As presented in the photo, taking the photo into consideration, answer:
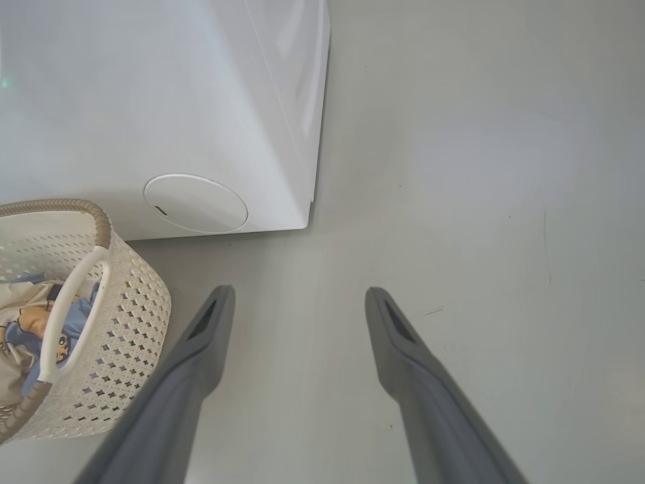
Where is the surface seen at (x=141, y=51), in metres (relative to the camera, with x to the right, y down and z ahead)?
(-0.108, -0.114, 0.187)

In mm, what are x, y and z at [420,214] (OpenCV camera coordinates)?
(104, -29, 373)

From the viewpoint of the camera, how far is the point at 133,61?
0.193 m

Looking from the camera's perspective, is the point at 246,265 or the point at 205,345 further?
the point at 246,265

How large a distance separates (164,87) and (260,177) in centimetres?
10.4

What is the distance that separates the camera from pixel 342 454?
278 millimetres

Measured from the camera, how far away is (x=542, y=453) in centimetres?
25.6

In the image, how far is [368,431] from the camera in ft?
0.928

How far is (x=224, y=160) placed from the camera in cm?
27.1

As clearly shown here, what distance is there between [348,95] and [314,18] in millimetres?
110

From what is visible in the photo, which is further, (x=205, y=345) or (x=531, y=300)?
(x=531, y=300)

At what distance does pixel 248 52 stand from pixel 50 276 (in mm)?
410

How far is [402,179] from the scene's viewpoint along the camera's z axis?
40.2cm

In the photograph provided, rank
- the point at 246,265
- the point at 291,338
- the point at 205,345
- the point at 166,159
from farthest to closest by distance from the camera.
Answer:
the point at 246,265 → the point at 291,338 → the point at 166,159 → the point at 205,345

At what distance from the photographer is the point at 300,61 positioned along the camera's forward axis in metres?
0.348

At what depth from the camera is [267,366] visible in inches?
12.79

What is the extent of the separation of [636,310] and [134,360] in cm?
43.8

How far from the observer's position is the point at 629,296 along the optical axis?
11.64 inches

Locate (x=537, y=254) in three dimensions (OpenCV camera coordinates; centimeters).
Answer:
(19.8, 1.1, 32.8)

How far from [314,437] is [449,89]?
0.443m

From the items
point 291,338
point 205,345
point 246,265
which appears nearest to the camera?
point 205,345

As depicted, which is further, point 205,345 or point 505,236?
point 505,236

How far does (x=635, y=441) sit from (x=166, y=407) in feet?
1.090
